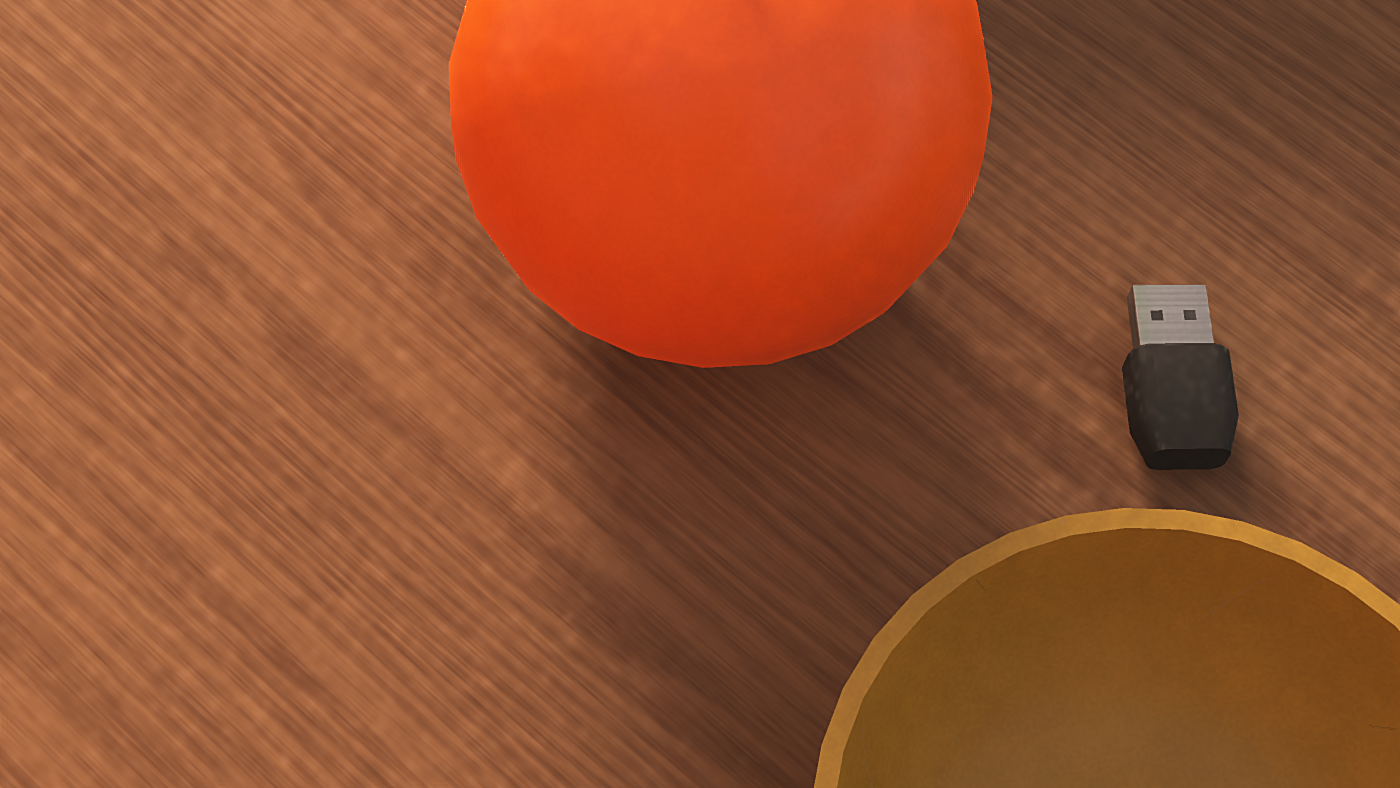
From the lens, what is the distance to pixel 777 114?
29.0cm

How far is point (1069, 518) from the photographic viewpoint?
0.306 meters

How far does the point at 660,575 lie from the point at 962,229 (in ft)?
0.260

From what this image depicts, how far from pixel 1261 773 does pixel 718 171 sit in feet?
0.391

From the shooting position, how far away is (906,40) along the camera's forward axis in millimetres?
297

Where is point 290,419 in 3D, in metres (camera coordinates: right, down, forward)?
(-0.064, 0.004, 0.343)

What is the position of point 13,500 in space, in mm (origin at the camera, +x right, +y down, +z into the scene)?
(-105, 16, 336)

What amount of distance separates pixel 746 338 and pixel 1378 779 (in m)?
0.109

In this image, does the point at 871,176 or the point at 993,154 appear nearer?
the point at 871,176

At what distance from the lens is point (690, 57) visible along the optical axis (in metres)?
0.289

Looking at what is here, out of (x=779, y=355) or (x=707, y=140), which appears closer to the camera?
(x=707, y=140)

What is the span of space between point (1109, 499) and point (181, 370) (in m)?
0.147

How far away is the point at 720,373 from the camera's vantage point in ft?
1.146

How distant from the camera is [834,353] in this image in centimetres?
35.2

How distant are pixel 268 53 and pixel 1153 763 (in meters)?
0.187

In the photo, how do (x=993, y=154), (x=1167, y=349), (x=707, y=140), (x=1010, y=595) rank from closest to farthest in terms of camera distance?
(x=707, y=140)
(x=1010, y=595)
(x=1167, y=349)
(x=993, y=154)

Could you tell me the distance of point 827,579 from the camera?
335 millimetres

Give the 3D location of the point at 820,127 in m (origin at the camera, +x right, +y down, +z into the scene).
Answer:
(0.016, -0.035, 0.291)

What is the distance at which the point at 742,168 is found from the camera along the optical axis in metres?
0.291

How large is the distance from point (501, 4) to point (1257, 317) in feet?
0.447

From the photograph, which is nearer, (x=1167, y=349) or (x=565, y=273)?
(x=565, y=273)

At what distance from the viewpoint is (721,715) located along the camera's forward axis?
1.065ft

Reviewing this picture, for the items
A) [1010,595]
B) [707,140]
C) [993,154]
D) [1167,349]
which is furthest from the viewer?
[993,154]
